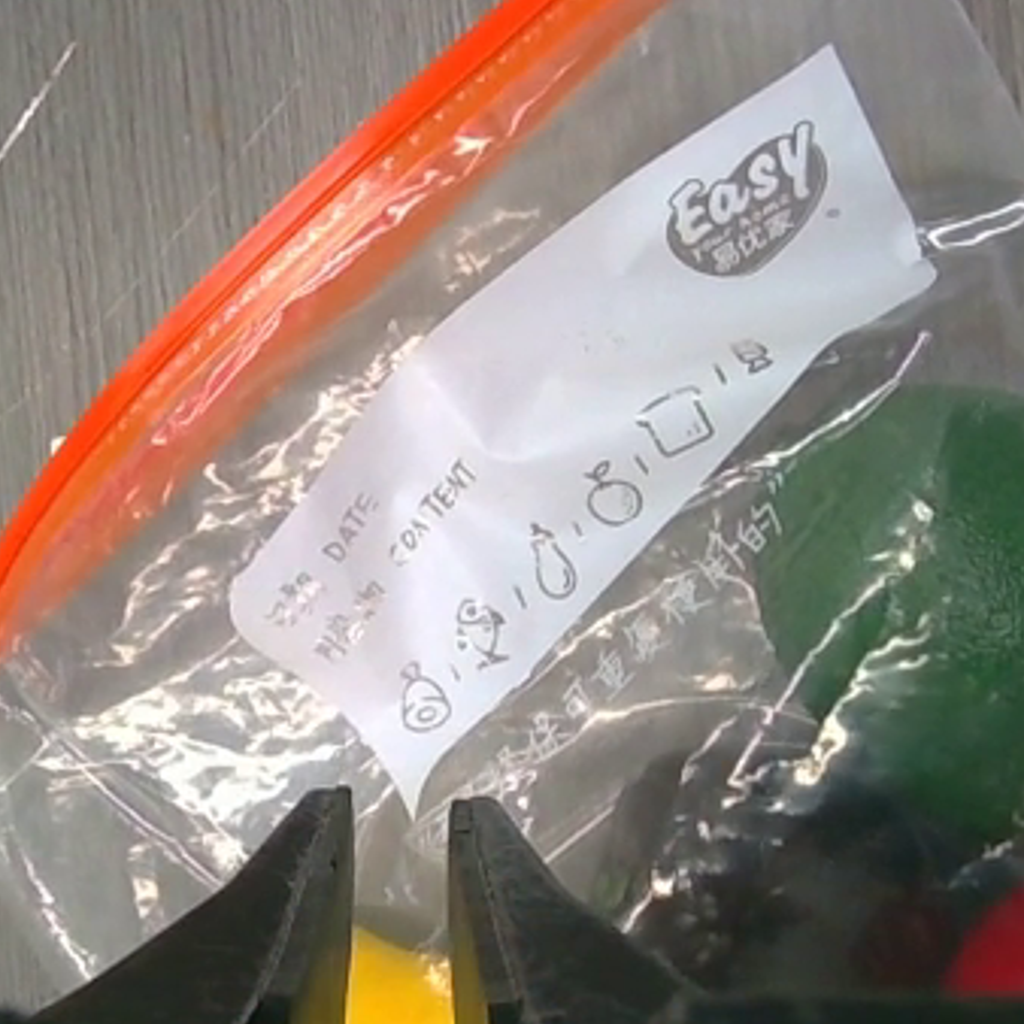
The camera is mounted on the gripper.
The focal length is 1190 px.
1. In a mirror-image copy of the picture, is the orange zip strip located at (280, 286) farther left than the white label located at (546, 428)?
no
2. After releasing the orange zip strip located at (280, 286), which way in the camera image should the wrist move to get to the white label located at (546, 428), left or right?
right
